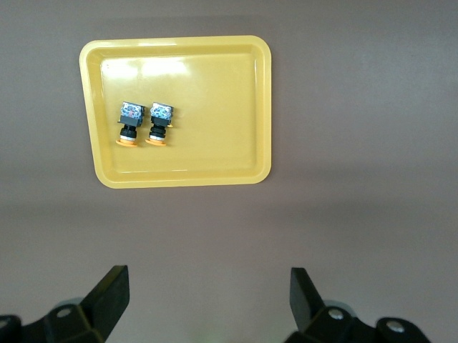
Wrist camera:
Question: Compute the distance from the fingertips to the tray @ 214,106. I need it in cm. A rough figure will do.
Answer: 41 cm.

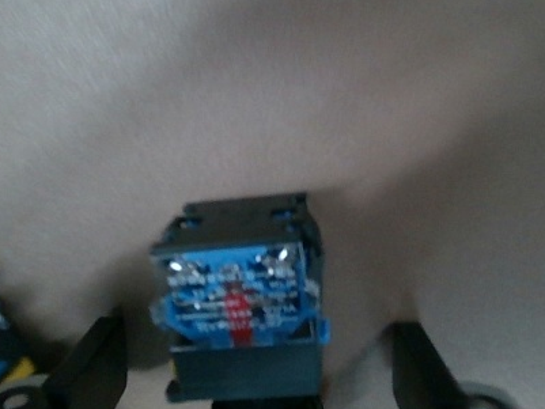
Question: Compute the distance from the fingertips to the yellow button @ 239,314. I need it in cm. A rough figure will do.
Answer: 6 cm.

